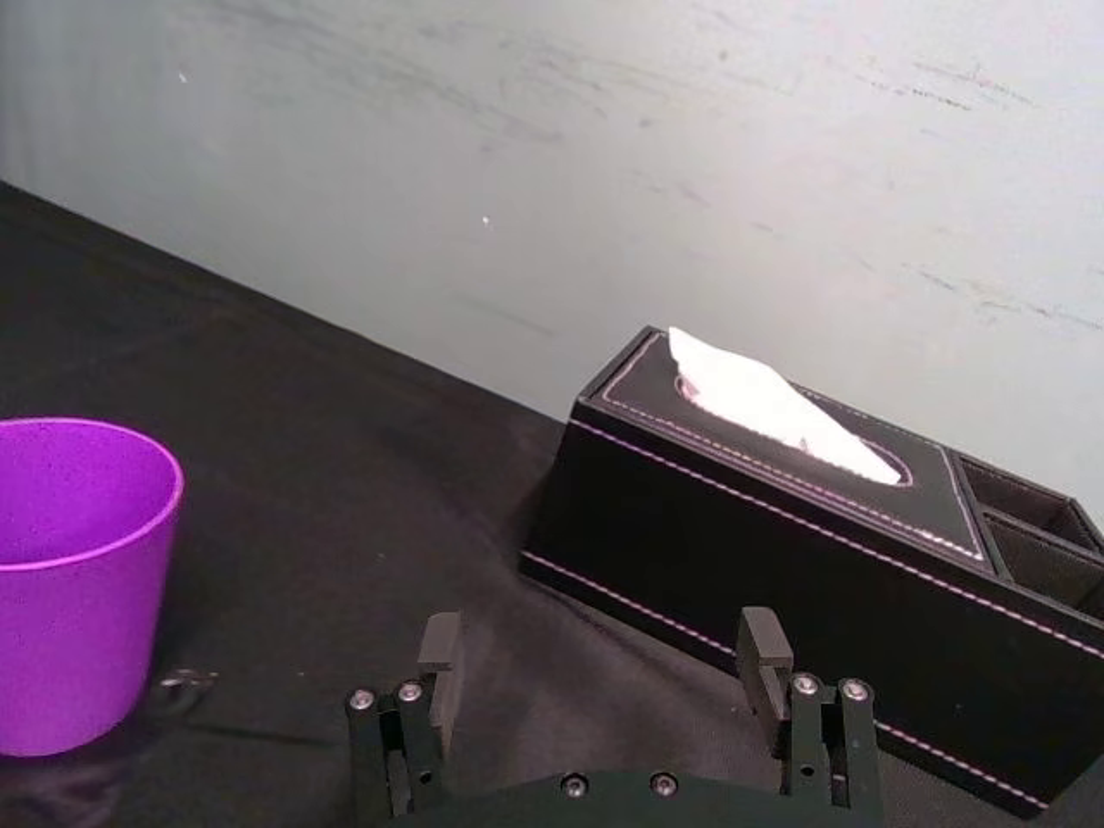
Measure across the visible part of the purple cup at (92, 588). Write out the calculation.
Physical size ≈ 9.4 cm
Endpoints: (92, 421), (92, 739)
Size in the image = 739 − 421 = 318 px
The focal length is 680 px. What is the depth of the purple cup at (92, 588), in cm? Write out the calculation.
Distance = focal length × physical size ÷ size in the image = 680 × 9.4 ÷ 318 = 20.1 cm
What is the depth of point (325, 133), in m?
0.732
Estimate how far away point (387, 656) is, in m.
0.257
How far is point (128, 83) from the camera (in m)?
0.798
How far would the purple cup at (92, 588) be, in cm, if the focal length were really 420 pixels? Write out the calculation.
Distance = focal length × physical size ÷ size in the image = 420 × 9.4 ÷ 318 = 12.4 cm
